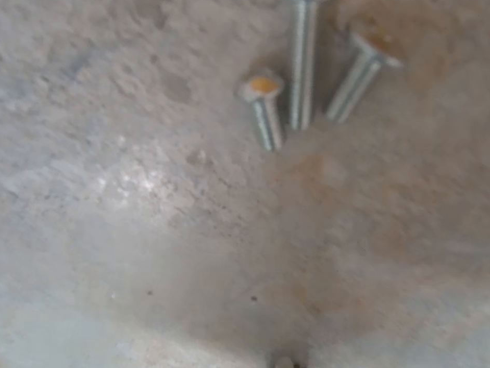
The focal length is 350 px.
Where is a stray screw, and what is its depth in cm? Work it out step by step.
Pixel: (259, 93)
Opposite edges: (254, 76), (283, 135)
Size in the image = √((283 - 254)² + (135 - 76)²) = 66 px
True size ≈ 1.2 cm
Distance from the camera = focal length · true size / size in the image = 350 · 1.2 / 66 = 6.4 cm
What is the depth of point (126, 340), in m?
0.095
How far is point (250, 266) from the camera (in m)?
0.084
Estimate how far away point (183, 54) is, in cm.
6.4
